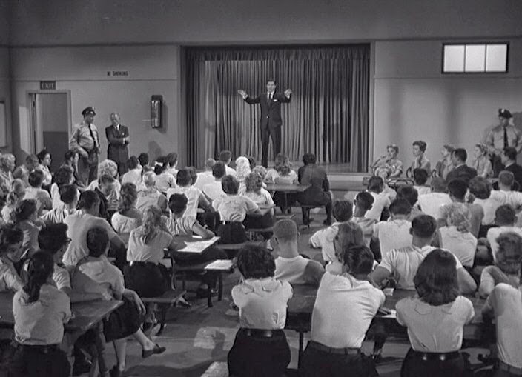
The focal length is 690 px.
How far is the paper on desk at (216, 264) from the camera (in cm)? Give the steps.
Opposite edges: (204, 267), (233, 266)
True size ≈ 25.9 cm
Size in pixels = √((233 - 204)² + (267 - 266)²) = 29 px
Distance from the camera = focal length · true size / size in pixels = 690 · 25.9 / 29 = 616.2 cm
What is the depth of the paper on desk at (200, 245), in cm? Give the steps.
Opposite edges: (176, 251), (219, 237)
True size ≈ 37.4 cm
Size in pixels = √((219 - 176)² + (251 - 237)²) = 45 px
Distance from the camera = focal length · true size / size in pixels = 690 · 37.4 / 45 = 573.5 cm
